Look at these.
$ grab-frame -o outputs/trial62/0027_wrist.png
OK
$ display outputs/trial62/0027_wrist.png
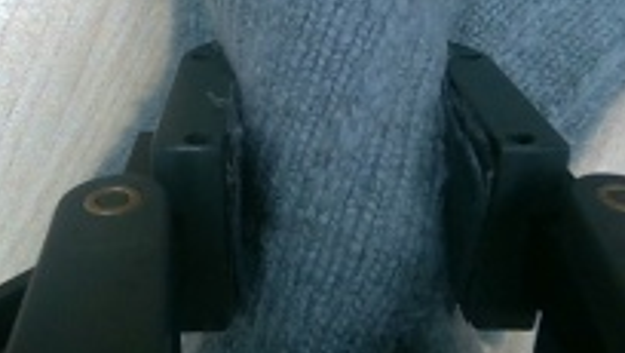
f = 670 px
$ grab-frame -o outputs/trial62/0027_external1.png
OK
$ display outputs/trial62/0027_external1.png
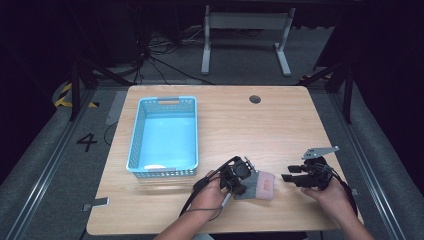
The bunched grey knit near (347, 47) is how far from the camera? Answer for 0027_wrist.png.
8.3 cm.
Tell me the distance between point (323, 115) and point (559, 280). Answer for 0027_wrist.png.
Best guess: 3.3 cm.
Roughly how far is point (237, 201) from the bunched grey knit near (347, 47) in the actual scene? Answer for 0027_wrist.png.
Approximately 2.4 cm.
